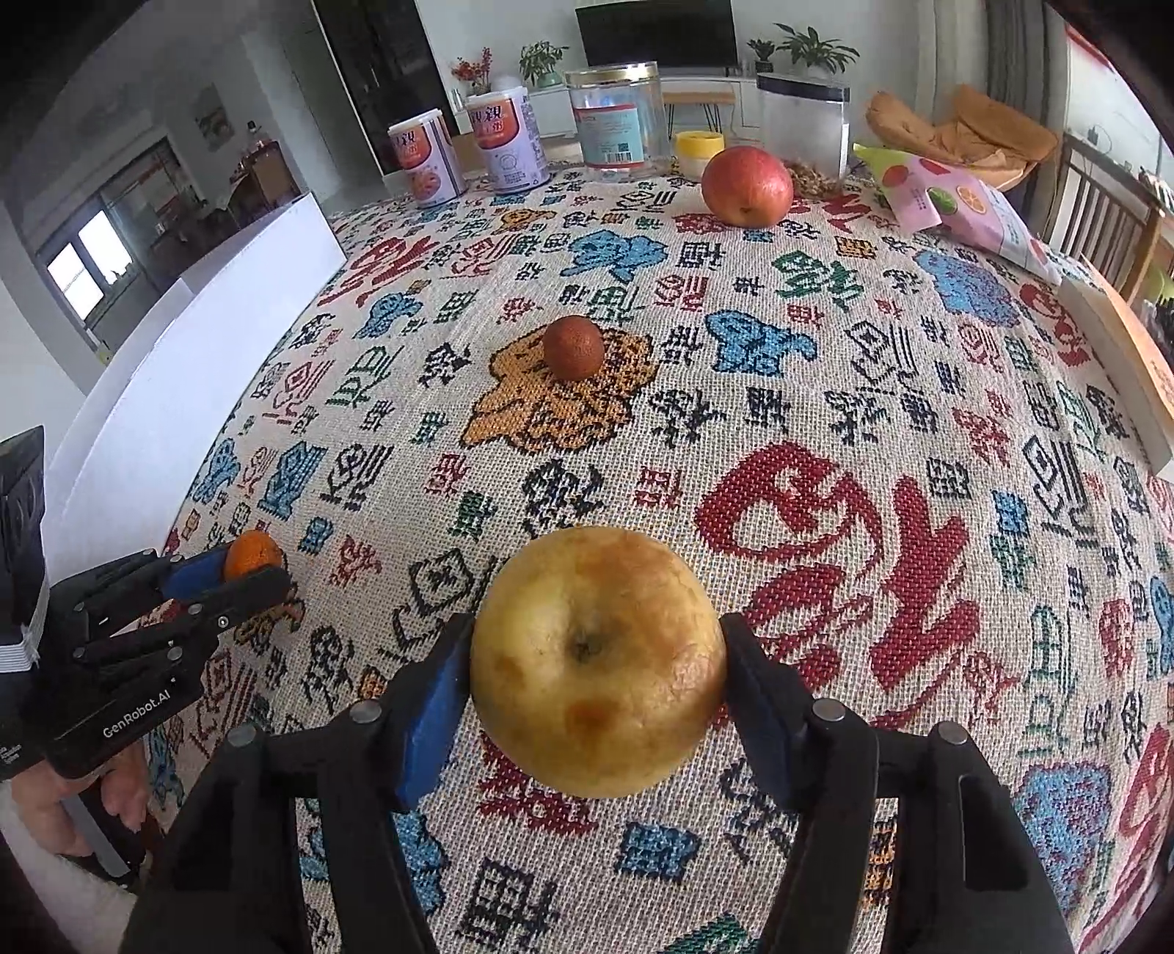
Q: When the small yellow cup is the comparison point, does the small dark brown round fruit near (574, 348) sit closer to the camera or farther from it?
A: closer
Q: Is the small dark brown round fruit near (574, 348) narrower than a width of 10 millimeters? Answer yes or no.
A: no
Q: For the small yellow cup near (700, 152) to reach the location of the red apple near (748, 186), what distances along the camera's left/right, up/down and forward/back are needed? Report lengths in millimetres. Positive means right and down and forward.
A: (6, 110, -79)
